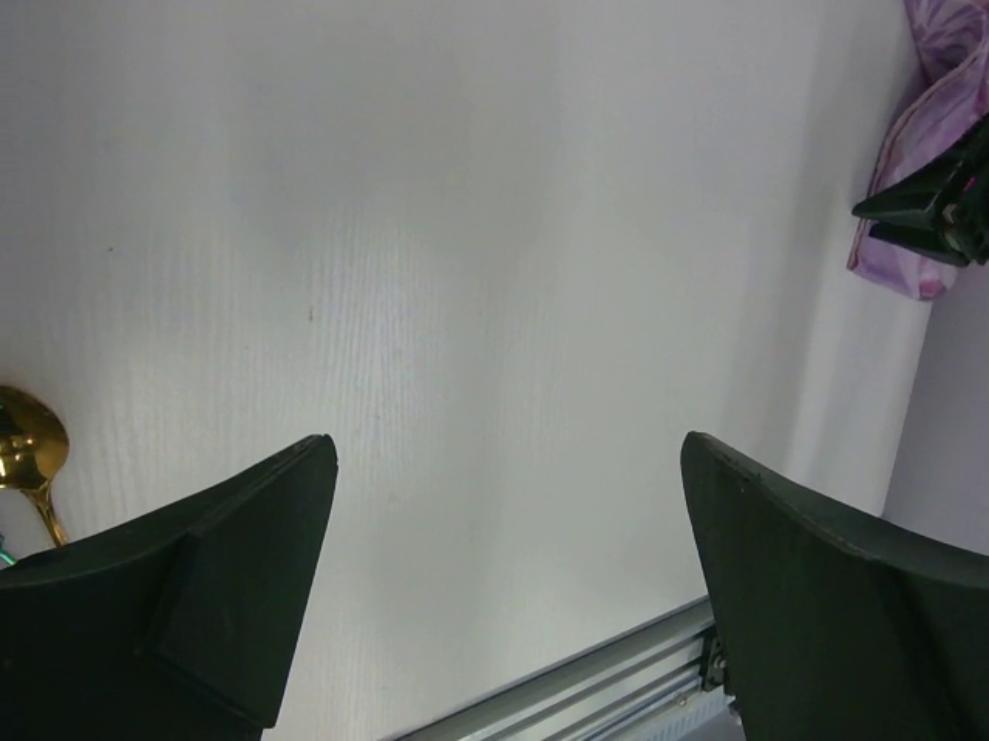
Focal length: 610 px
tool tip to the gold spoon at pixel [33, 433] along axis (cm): 4.4
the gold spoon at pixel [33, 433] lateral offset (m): 0.179 to the left
